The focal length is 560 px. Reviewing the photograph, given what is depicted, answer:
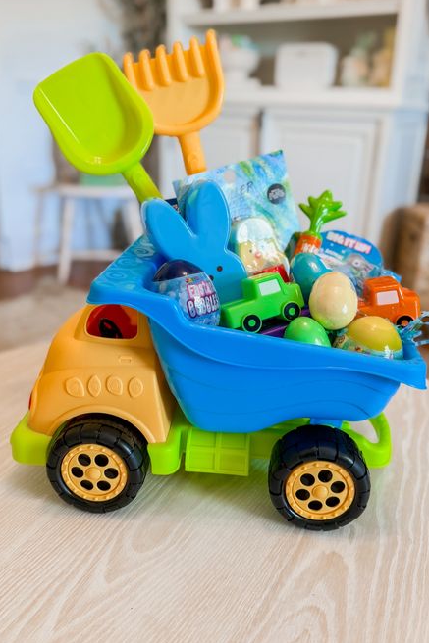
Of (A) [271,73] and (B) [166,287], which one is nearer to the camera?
(B) [166,287]

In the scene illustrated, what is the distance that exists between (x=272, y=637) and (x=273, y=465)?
0.42 ft

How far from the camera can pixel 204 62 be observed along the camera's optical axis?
60 cm

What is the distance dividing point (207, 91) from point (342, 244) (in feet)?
0.73

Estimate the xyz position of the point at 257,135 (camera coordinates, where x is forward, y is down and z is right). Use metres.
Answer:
(1.62, -0.54, 0.13)

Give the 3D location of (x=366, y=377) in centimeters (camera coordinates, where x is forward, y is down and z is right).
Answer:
(42, 4, 12)

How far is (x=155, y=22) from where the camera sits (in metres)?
1.93

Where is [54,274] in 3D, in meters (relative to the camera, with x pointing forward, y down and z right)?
(1.89, -0.16, -0.54)

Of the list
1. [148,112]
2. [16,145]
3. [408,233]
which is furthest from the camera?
[16,145]

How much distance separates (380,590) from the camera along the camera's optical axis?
0.40 m

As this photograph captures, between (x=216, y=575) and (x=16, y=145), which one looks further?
(x=16, y=145)

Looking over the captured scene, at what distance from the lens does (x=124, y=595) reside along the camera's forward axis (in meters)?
0.39

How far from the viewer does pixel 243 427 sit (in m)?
0.47

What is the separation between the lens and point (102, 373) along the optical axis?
18.1 inches

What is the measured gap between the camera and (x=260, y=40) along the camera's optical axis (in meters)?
1.76

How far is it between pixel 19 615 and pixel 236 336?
241 millimetres

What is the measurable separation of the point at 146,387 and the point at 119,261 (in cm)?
11

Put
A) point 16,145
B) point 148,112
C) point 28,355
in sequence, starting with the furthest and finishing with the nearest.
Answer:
point 16,145
point 28,355
point 148,112

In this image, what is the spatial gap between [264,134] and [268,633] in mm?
1438

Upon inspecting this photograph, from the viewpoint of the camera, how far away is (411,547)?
44 centimetres

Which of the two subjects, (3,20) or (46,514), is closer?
(46,514)

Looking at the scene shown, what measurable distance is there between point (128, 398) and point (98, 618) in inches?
6.3

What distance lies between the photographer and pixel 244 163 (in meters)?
0.61
